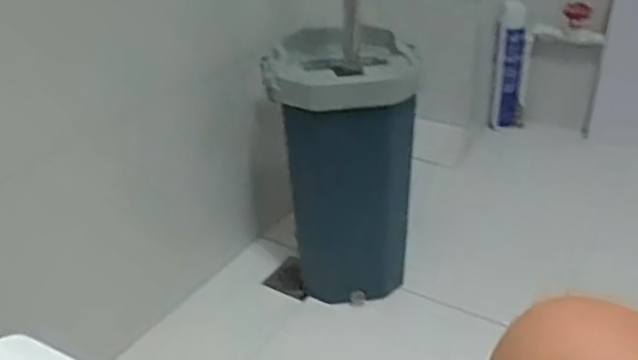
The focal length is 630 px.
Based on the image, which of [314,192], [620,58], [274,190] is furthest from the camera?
[274,190]

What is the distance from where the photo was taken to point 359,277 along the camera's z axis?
1.249 metres

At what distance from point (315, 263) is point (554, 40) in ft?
3.767

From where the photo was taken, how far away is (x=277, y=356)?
1194 millimetres

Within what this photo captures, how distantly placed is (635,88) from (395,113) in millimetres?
399

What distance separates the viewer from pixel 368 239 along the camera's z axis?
3.946ft

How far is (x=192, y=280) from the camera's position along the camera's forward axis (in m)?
1.406

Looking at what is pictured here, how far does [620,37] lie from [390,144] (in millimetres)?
374

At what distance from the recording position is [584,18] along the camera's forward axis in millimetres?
1818

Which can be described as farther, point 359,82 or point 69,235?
point 69,235

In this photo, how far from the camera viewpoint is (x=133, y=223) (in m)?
1.350

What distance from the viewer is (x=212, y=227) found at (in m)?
1.346

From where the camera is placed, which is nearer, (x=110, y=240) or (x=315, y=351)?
(x=315, y=351)

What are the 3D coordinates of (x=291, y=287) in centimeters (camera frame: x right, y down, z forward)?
(-5.6, 21.8, 127.7)

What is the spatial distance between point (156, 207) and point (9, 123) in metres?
0.336

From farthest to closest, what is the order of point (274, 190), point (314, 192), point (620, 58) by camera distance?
point (274, 190)
point (314, 192)
point (620, 58)

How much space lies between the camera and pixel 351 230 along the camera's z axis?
3.911ft

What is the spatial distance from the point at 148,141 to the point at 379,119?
505 millimetres

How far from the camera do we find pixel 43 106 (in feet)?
4.090

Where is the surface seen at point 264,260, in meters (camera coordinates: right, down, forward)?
(-0.121, 0.179, 1.387)

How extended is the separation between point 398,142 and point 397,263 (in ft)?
0.997

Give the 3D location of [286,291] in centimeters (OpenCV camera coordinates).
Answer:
(-6.5, 22.6, 127.1)

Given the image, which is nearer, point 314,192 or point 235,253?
point 314,192
